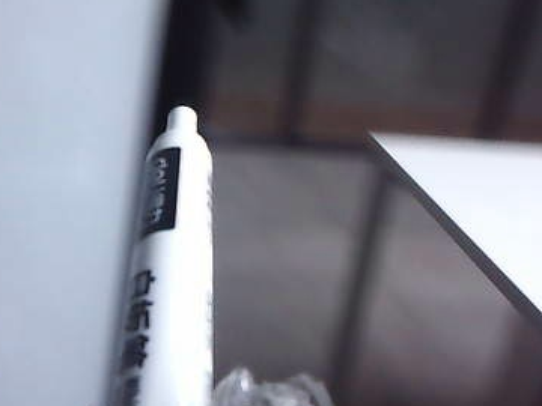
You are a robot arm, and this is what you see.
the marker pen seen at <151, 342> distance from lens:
0.10 m
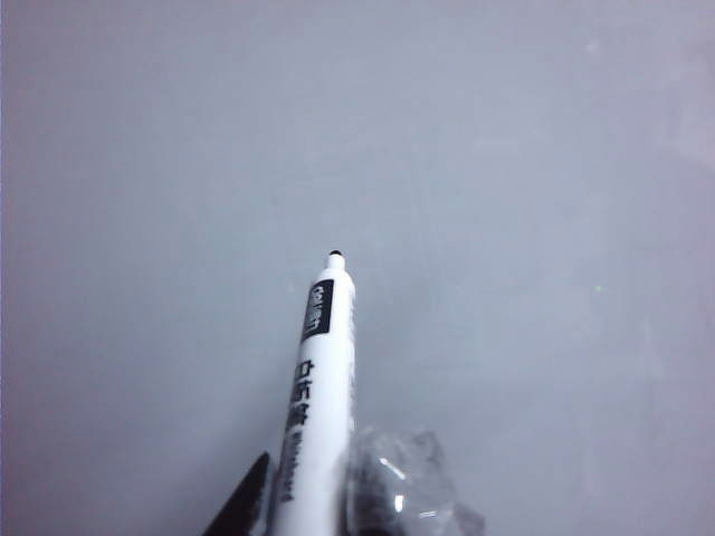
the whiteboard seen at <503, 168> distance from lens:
0.28 m
